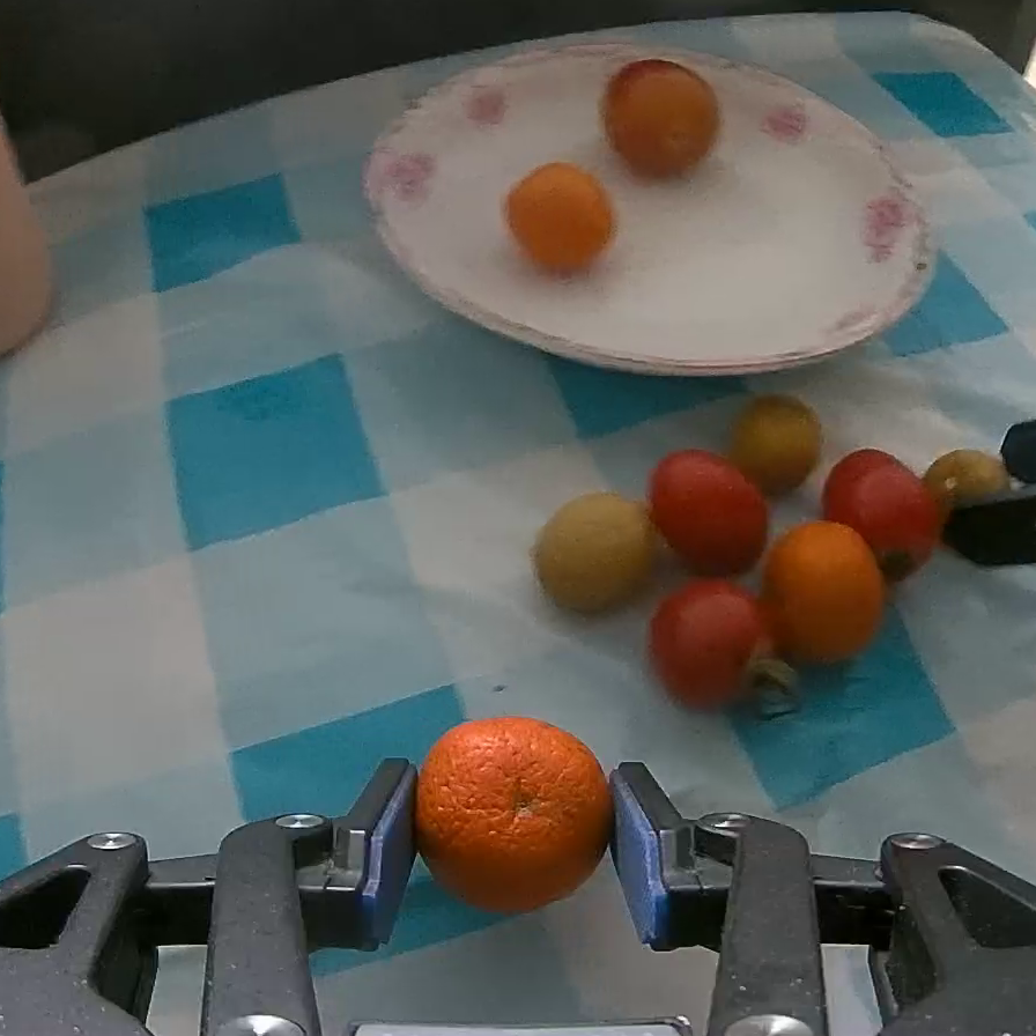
the red tomato @ 704,504 grasp width: 0.033 m.
d(the red tomato @ 704,504, the blue-and-white checked cloth @ 158,571): 0.138 m.
camera depth of the red tomato @ 704,504: 0.195 m.
